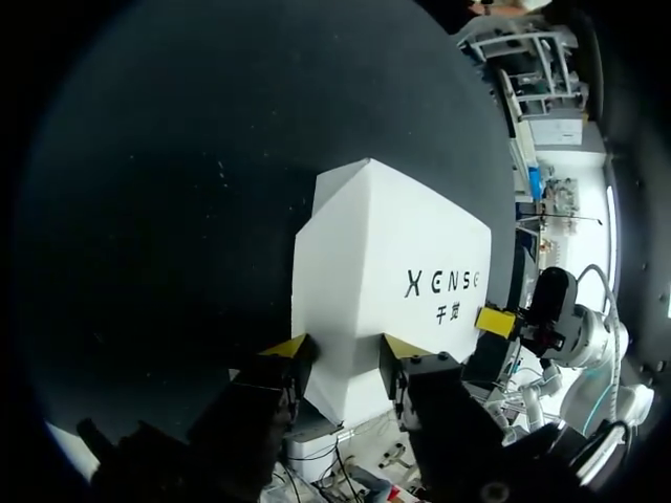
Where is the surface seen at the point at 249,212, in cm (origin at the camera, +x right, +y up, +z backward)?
(-4.7, 2.3, -9.9)

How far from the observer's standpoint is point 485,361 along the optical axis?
91.4 centimetres

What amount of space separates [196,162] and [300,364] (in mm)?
105

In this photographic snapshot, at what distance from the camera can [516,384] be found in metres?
2.65

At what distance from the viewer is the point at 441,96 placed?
21.3 centimetres

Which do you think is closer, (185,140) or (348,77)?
(185,140)

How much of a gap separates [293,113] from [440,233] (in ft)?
0.40

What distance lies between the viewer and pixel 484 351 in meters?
0.93

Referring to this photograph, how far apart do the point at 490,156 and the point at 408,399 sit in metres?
0.47

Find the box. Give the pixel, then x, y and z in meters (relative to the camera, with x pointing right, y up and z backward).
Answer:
(397, 240), at (0.027, 0.010, -0.111)

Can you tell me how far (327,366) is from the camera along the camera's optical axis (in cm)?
10.7

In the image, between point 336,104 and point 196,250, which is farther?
point 336,104

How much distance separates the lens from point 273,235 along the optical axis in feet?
0.35

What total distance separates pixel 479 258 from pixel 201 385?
0.25 m

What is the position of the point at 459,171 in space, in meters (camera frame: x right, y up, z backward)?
(0.146, 0.112, -0.239)

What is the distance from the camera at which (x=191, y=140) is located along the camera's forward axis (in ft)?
0.25

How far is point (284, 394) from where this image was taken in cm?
6.5

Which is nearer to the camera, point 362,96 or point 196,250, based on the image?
point 196,250
